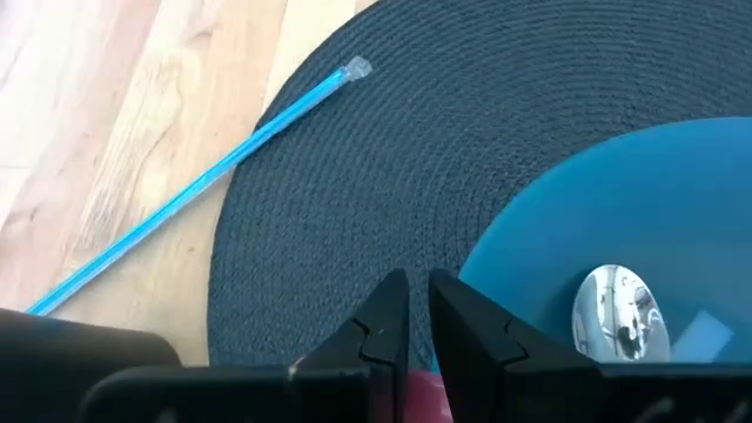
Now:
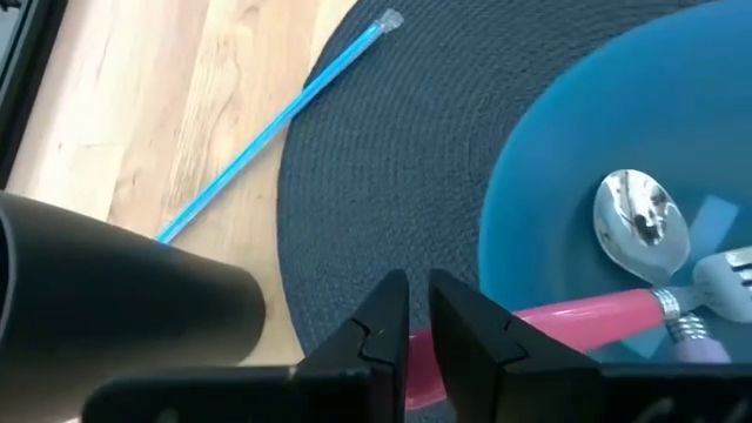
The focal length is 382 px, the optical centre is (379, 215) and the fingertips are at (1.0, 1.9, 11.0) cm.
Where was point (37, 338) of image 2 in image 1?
out of view
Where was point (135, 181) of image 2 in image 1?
[35, 216]
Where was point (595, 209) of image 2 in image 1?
[575, 303]
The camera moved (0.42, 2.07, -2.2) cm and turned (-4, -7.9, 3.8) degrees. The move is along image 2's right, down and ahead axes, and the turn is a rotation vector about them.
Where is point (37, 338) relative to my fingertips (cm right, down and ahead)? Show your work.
Match in image 1: out of view, so can't triangulate
Estimated depth ≈ 9.7 cm
Right of the camera ≈ -8.8 cm
Down from the camera ≈ 3.1 cm
Offset = (right, down, depth) - fingertips = (-8.8, 3.1, 9.7) - (1.0, 1.9, 11.0) = (-9.8, 1.2, -1.3) cm
Is that point where the fingertips would close? no
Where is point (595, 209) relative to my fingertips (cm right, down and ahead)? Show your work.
Match in image 1: (575, 303)
Lens distortion: small
With the camera's turn undone = (575, 303) rotated by (4, 7.9, -3.8) degrees = (649, 266)
Shift in y = 266 - 209 = 57 px
Pixels from centre = 266 - 215 = 51 px
Depth = (focal length * move down - pixels from centre * move ahead) / shift = (382 * 2.07 - 51 * (-2.2)) / 57 = (790.74 - (-112.2)) / 57 = 902.94 / 57 = 15.8 cm
Right of the camera = (x - centre x) * depth / focal length = (595 - 379) * 15.8 / 382 = 8.9 cm
Down from the camera = (y - centre y) * depth / focal length = (209 - 215) * 15.8 / 382 = -0.2 cm
Offset = (right, down, depth) - fingertips = (8.9, -0.2, 15.8) - (1.0, 1.9, 11.0) = (7.9, -2.1, 4.8) cm
Is that point where the fingertips would close? no
